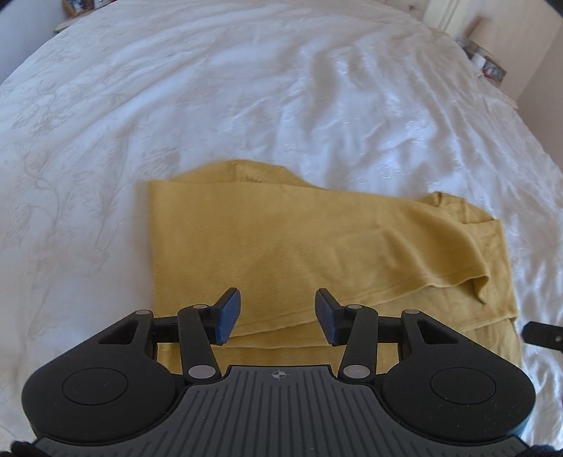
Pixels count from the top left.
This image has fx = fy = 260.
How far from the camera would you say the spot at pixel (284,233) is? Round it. 0.23 m.
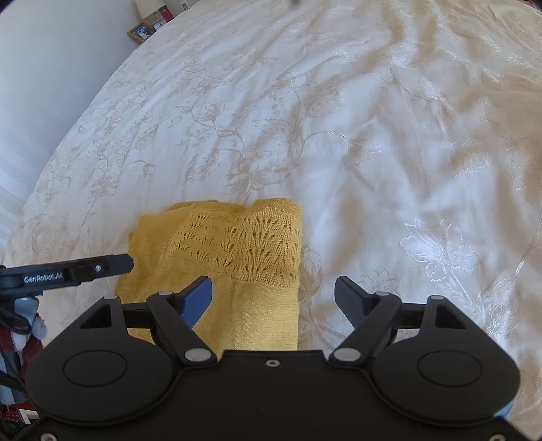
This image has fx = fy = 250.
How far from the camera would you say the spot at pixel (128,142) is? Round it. 0.42 m.
